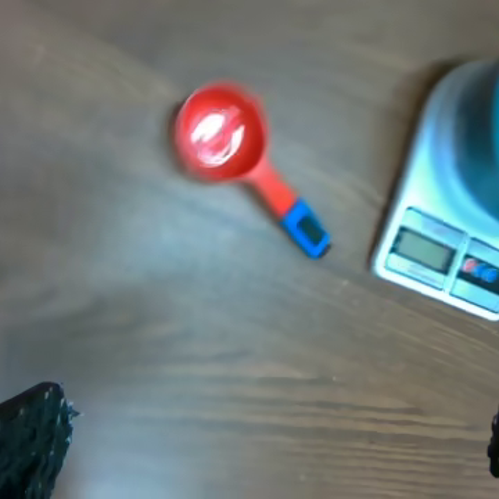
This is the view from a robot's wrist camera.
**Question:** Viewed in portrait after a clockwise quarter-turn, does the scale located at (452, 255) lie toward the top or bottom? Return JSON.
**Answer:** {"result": "bottom"}

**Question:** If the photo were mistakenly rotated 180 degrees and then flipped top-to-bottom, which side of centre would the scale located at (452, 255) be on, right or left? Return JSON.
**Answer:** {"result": "left"}

